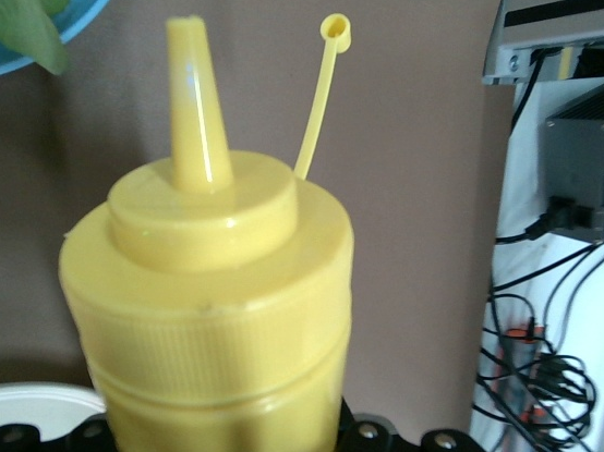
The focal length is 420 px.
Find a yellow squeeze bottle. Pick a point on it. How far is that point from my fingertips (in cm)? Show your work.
Where the fingertips would meet: at (251, 391), depth ≈ 16.4 cm
Yellow squeeze bottle: at (205, 279), depth ≈ 6.7 cm
Ahead = object depth − fingertip depth = 6.7 − 16.4 = -9.7 cm
Right of the fingertips ≈ -0.1 cm
Down from the fingertips ≈ -5.3 cm
Distance = √(ahead² + right² + down²) = √((-9.7)² + (-0.1)² + (-5.3)²) = 11.1 cm
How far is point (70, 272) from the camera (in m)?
0.07
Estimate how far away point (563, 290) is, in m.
0.50
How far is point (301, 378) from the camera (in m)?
0.07
